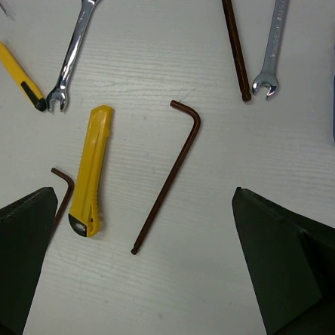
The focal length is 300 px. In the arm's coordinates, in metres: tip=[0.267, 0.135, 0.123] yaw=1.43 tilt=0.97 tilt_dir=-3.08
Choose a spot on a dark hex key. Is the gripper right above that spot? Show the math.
Dark hex key: pixel (171, 176)
Going straight down, the gripper lands at: (185, 187)
Offset right in the image: about -0.012 m
Offset up in the image: about 0.010 m
Image right, in the arm's axes = (cos(yaw), sin(yaw)) = (cos(1.43), sin(1.43)) = (0.140, 0.990)
Image up, in the arm's axes = (-sin(yaw), cos(yaw)) = (-0.990, 0.140)
Move = offset right * image right + offset up * image up = -0.012 * (0.140, 0.990) + 0.010 * (-0.990, 0.140) = (-0.012, -0.010) m
Goal = tip + move = (0.267, 0.135) + (-0.012, -0.010) = (0.255, 0.125) m
Distance to move = sqrt((-0.012)^2 + (-0.010)^2) = 0.016 m
Lined up (within 0.02 m)? 0.016 < 0.02, so yes
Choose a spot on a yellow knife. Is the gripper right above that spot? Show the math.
Yellow knife: pixel (92, 170)
Going straight down, the gripper lands at: (185, 187)
Offset right in the image: about -0.086 m
Offset up in the image: about 0.016 m
Image right, in the arm's axes = (cos(yaw), sin(yaw)) = (cos(1.43), sin(1.43)) = (0.140, 0.990)
Image up, in the arm's axes = (-sin(yaw), cos(yaw)) = (-0.990, 0.140)
Move = offset right * image right + offset up * image up = -0.086 * (0.140, 0.990) + 0.016 * (-0.990, 0.140) = (-0.028, -0.083) m
Goal = tip + move = (0.267, 0.135) + (-0.028, -0.083) = (0.239, 0.052) m
Distance to move = sqrt((-0.028)^2 + (-0.083)^2) = 0.088 m
Lined up (within 0.02 m)? 0.088 >= 0.02, so no
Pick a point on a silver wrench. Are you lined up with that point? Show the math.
Silver wrench: pixel (77, 44)
Going straight down, the gripper lands at: (185, 187)
Offset right in the image: about -0.109 m
Offset up in the image: about 0.147 m
Image right, in the arm's axes = (cos(yaw), sin(yaw)) = (cos(1.43), sin(1.43)) = (0.140, 0.990)
Image up, in the arm's axes = (-sin(yaw), cos(yaw)) = (-0.990, 0.140)
Move = offset right * image right + offset up * image up = -0.109 * (0.140, 0.990) + 0.147 * (-0.990, 0.140) = (-0.161, -0.087) m
Goal = tip + move = (0.267, 0.135) + (-0.161, -0.087) = (0.106, 0.048) m
Distance to move = sqrt((-0.161)^2 + (-0.087)^2) = 0.183 m
Lined up (within 0.02 m)? 0.183 >= 0.02, so no
